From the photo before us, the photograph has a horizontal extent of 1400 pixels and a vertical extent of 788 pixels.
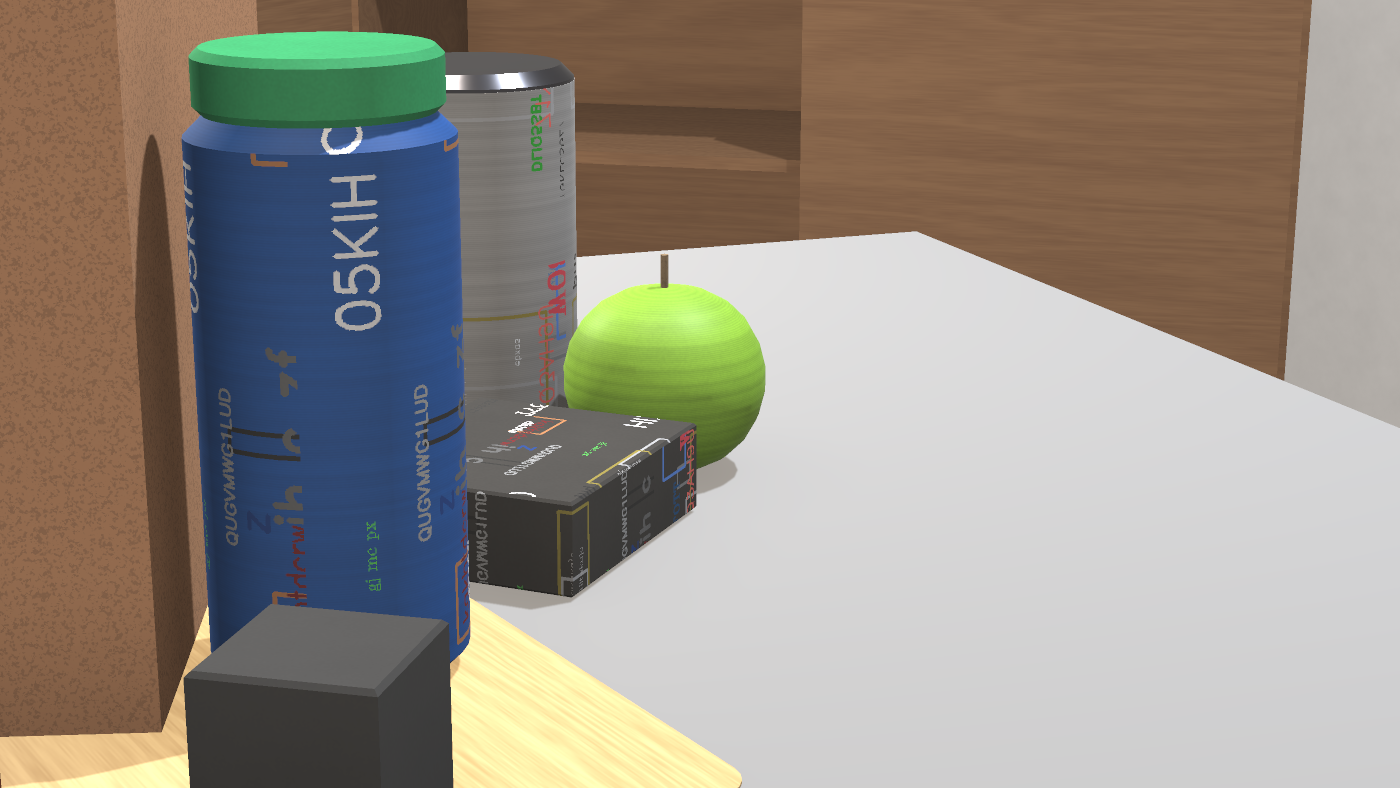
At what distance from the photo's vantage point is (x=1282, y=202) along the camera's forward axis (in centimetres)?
174.2

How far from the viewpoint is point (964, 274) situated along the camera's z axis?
0.99 m

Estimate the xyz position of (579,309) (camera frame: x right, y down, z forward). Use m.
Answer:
(-0.049, -0.034, 0.922)

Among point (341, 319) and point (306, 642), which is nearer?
point (306, 642)

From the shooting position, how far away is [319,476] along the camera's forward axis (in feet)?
1.67

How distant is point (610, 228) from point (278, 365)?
1679mm

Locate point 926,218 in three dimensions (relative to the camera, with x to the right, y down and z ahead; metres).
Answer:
(0.180, -0.139, 1.811)

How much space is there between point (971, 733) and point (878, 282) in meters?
0.47

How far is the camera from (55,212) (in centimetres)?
48.2

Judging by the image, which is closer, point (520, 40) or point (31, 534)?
point (31, 534)

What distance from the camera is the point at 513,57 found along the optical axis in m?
0.72

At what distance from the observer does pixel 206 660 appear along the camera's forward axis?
1.475 ft

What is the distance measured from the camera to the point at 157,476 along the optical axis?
0.52 m

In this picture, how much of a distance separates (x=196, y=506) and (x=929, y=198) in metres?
1.28

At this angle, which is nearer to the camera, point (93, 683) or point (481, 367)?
point (93, 683)

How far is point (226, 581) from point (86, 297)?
0.08 meters

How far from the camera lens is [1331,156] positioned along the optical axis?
3.58 metres
